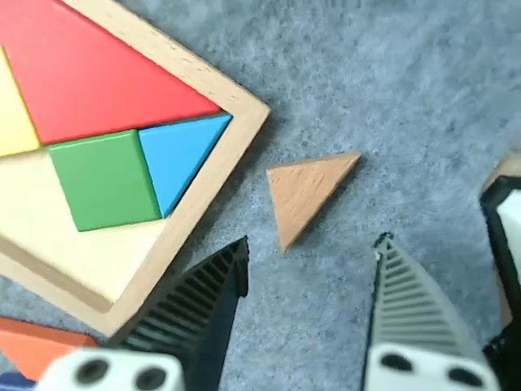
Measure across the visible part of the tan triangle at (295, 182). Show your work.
Physical size ≈ 2.3 cm
Edges: (275, 166), (322, 204)
Apparent size = sqrt((322 - 275)^2 + (204 - 166)^2) = 60 px
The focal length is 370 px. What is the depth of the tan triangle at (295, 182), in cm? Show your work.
Distance from the camera = focal length * physical size / apparent size = 370 * 2.3 / 60 = 14.2 cm
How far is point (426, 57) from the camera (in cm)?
12.8
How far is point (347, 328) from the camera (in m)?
0.161
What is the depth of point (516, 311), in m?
0.151
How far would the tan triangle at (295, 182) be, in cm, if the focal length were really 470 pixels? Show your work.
Distance from the camera = focal length * physical size / apparent size = 470 * 2.3 / 60 = 18.0 cm
